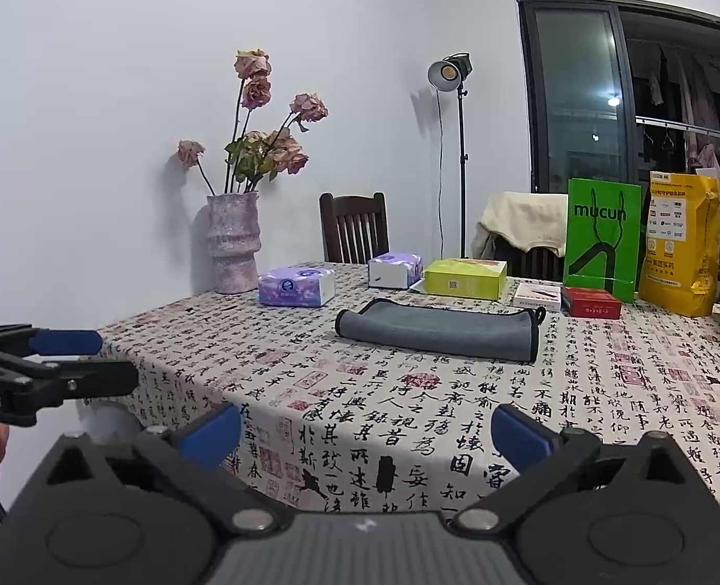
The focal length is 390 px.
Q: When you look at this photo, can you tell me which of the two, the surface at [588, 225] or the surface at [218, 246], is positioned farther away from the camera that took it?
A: surface at [218, 246]
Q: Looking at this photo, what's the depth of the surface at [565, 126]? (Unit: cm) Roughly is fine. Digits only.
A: 199
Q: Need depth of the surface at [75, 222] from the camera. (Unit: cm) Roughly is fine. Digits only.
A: 63
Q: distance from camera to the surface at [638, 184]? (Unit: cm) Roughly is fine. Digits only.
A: 179
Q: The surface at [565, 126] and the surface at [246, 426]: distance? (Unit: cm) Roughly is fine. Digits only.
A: 242
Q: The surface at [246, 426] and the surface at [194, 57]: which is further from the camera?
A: surface at [194, 57]
